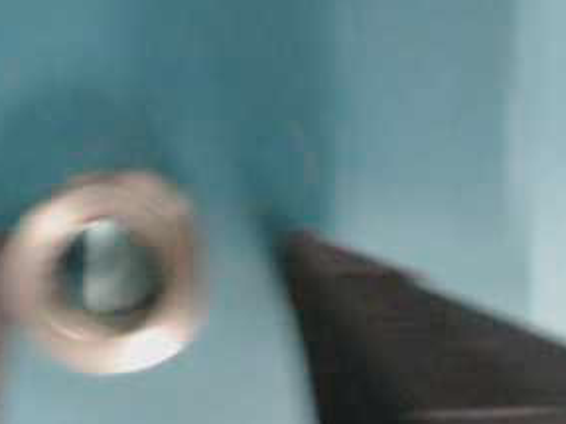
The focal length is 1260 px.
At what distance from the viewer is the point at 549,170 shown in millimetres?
142

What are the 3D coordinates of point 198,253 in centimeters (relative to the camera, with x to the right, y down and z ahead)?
(-1.1, 0.5, 15.6)

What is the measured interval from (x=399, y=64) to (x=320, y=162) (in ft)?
0.045

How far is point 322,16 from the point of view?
0.443ft

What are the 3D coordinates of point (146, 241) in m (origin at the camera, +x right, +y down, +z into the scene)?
(-0.017, 0.004, 0.157)

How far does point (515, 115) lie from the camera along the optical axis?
0.458 ft

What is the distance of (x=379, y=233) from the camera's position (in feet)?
0.464

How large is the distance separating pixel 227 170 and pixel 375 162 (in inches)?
0.65

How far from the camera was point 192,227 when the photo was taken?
0.156 m

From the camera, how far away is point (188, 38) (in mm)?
134

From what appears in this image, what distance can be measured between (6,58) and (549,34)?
0.058 metres

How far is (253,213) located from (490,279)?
0.091 feet

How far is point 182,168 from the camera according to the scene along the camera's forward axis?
0.146 metres

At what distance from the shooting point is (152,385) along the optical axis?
144mm

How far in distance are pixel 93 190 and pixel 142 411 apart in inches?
1.12

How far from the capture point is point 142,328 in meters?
0.157

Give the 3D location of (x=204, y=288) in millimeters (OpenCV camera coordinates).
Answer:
(-10, 10, 156)
